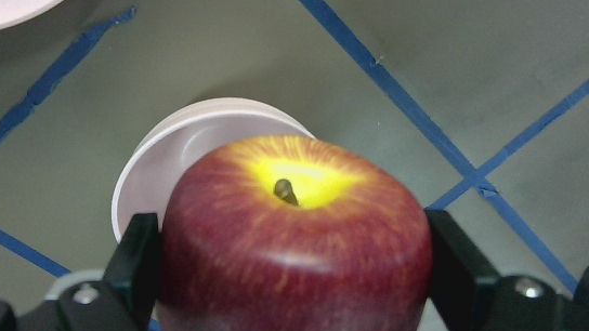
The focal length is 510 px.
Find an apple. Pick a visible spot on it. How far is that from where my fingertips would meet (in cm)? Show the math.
Where the fingertips would meet: pixel (287, 233), depth ≈ 15.9 cm
Apple: pixel (299, 255), depth ≈ 11.4 cm
Forward = object depth - fingertip depth = 11.4 - 15.9 = -4.5 cm
Right of the fingertips ≈ -0.1 cm
Down from the fingertips ≈ -0.6 cm
Distance = √(forward² + right² + down²) = √((-4.5)² + (-0.1)² + (-0.6)²) = 4.5 cm
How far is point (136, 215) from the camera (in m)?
0.145
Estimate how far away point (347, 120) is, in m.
0.307
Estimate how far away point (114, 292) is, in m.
0.108
